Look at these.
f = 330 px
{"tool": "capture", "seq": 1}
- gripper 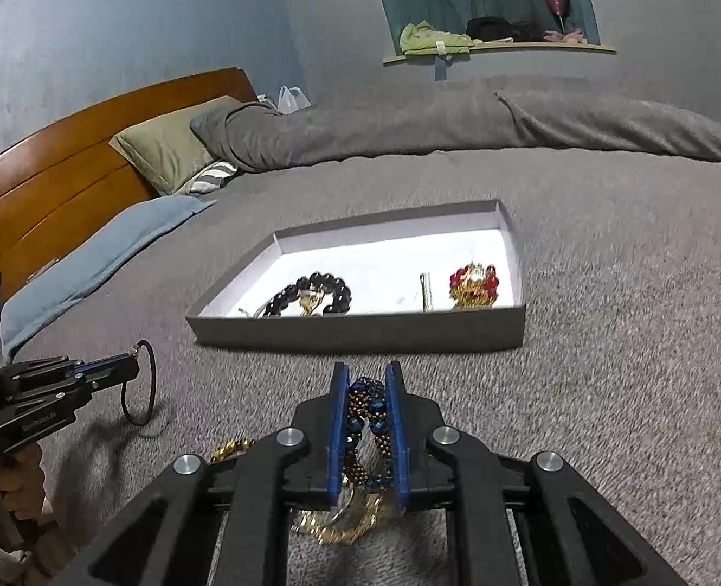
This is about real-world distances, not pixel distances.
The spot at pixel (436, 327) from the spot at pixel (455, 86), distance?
1.211 m

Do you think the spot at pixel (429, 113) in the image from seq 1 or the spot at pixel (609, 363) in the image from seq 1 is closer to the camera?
the spot at pixel (609, 363) in the image from seq 1

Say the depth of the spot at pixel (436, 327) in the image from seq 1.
0.208 m

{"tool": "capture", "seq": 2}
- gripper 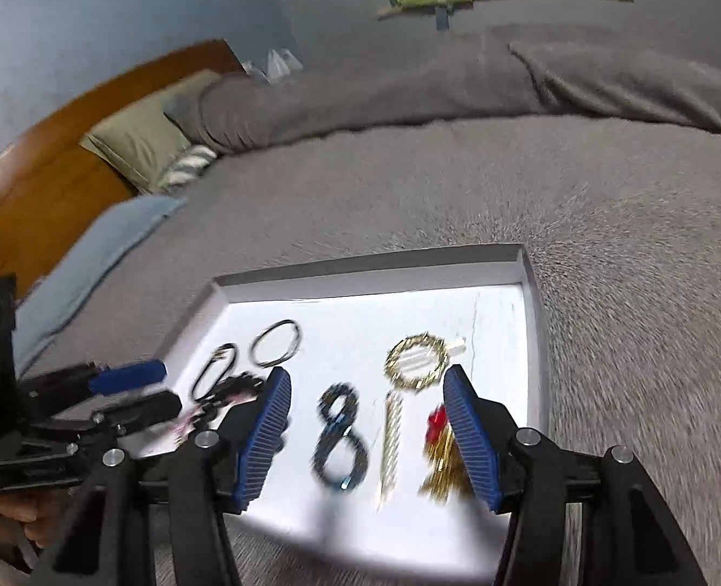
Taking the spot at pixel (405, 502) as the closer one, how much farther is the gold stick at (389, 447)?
0.026 m

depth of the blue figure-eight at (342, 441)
0.179 m

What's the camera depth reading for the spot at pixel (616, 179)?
0.263 m

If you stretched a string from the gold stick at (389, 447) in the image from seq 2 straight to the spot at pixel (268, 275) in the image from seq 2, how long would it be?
0.188 m

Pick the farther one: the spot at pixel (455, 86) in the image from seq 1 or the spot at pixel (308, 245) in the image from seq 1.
the spot at pixel (455, 86) in the image from seq 1

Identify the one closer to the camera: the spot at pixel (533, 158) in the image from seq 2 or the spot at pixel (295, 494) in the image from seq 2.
the spot at pixel (295, 494) in the image from seq 2

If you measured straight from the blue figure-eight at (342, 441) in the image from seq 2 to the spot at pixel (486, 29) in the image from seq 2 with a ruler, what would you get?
1.203 m

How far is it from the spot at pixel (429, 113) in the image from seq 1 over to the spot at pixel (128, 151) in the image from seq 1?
1.141 m

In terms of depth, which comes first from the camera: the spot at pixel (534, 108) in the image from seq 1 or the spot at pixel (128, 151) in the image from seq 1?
the spot at pixel (534, 108) in the image from seq 1

